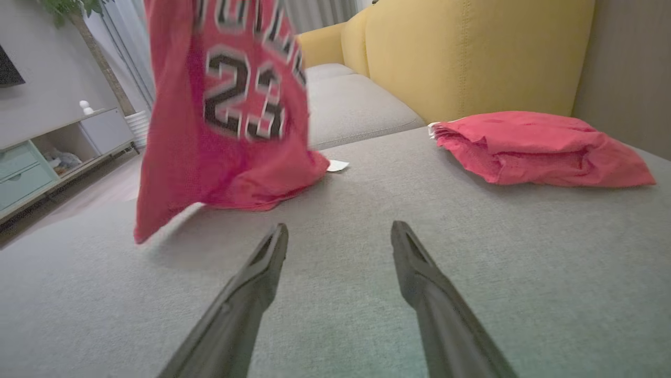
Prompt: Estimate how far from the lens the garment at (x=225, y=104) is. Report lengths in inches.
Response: 9.5 inches

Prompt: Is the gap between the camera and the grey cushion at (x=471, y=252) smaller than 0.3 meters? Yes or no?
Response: yes

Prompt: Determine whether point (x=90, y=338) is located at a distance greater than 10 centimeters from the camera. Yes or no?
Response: yes

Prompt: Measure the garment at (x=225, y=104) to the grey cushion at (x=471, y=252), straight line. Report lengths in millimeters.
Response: 250 millimeters

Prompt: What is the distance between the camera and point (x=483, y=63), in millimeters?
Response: 531 millimeters

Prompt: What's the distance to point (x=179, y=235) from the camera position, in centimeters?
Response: 29.8 centimeters

